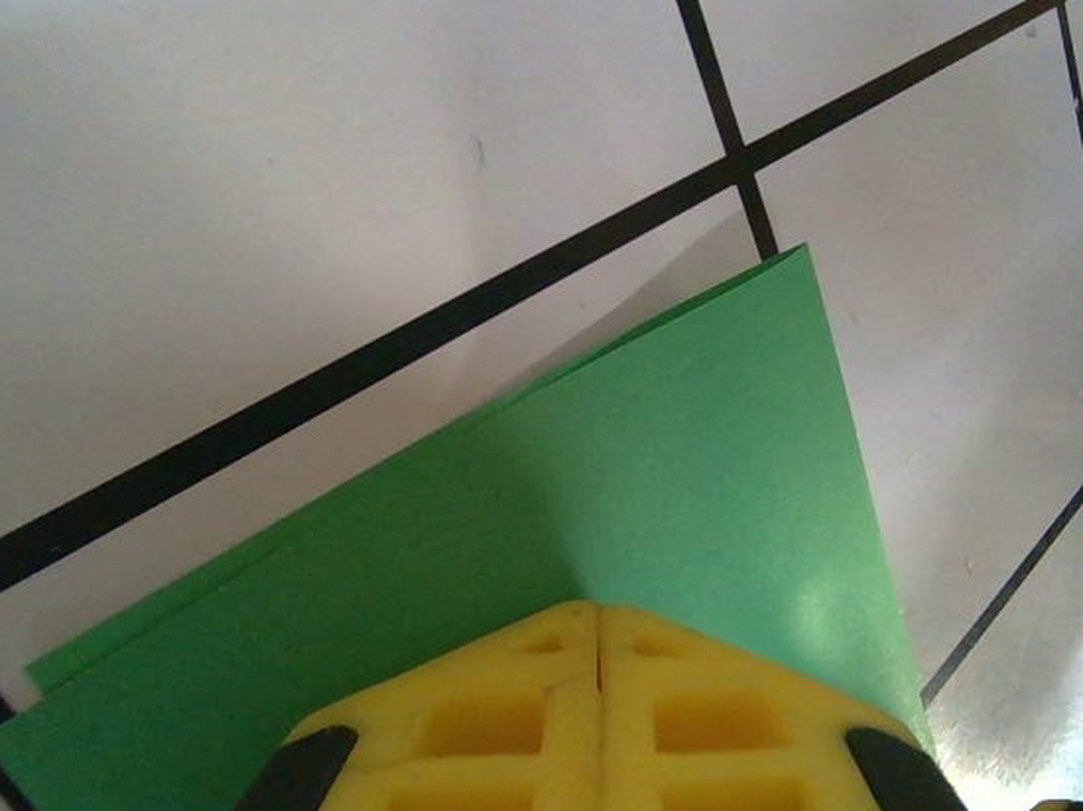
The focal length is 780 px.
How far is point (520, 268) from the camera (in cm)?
8.8
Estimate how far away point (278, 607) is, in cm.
7.4
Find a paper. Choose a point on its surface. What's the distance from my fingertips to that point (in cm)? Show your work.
Where the fingertips would meet: at (589, 646), depth ≈ 9.4 cm
Paper: at (680, 477), depth ≈ 9.9 cm
Forward = object depth - fingertip depth = 9.9 - 9.4 = 0.5 cm
Right of the fingertips ≈ 1.2 cm
Down from the fingertips ≈ -2.0 cm
Total distance = sqrt(forward^2 + right^2 + down^2) = sqrt(0.5^2 + 1.2^2 + (-2.0)^2) = 2.4 cm
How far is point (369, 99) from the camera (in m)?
0.078
